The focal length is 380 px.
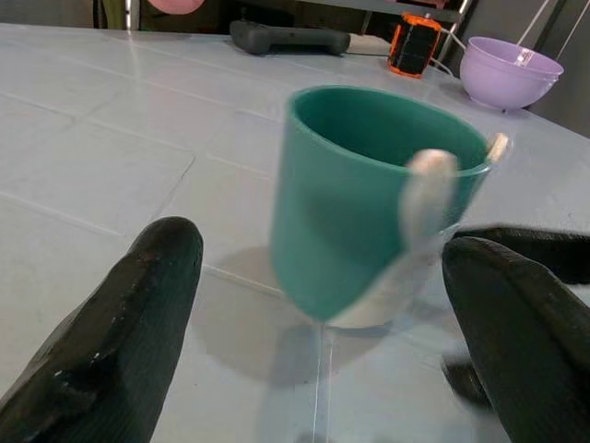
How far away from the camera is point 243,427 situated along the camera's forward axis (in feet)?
0.458

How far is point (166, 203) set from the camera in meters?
0.237

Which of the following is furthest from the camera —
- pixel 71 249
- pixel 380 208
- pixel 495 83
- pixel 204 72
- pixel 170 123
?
pixel 495 83

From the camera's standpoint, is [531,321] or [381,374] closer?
[531,321]

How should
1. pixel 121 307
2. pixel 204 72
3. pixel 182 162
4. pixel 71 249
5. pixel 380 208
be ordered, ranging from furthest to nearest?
pixel 204 72, pixel 182 162, pixel 71 249, pixel 380 208, pixel 121 307

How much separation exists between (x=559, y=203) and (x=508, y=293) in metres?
0.348

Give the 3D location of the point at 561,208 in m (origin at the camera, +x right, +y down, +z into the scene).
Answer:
(0.247, -0.013, 0.343)

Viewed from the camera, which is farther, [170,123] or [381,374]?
[170,123]

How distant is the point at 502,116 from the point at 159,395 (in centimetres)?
62.1

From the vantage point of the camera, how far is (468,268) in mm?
89

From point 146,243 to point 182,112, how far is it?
0.298 meters

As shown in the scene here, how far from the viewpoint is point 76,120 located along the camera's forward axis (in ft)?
0.991

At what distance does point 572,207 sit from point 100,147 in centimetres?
41.7

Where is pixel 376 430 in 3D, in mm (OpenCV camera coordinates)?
(32, 84, 148)

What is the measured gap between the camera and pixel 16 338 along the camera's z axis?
15.0cm

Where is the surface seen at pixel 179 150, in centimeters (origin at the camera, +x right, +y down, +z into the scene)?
(-9.2, -5.5, 29.1)

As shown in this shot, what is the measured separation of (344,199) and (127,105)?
0.952 ft

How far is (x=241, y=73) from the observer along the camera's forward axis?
0.471 metres

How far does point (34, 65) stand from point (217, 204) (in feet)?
0.945

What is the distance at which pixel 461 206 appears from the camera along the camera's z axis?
0.438ft

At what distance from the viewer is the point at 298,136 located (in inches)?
5.26

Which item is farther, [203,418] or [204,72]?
[204,72]

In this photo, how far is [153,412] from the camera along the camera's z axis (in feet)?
0.229
